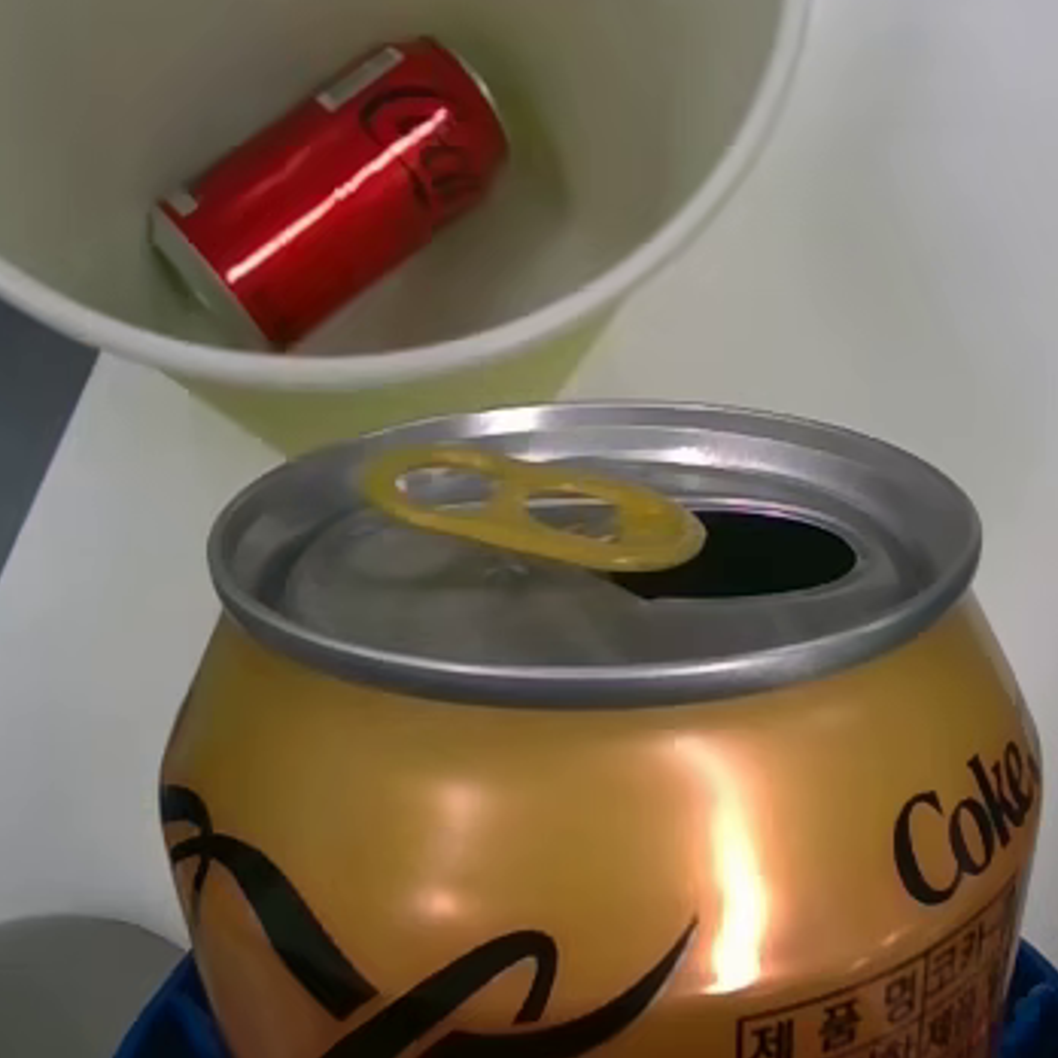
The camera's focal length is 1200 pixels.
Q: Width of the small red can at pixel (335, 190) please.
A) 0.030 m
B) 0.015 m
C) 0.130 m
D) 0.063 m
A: D
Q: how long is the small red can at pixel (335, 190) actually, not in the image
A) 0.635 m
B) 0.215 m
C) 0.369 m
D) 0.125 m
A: D
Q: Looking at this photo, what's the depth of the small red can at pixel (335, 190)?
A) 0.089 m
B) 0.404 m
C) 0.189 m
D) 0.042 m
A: B
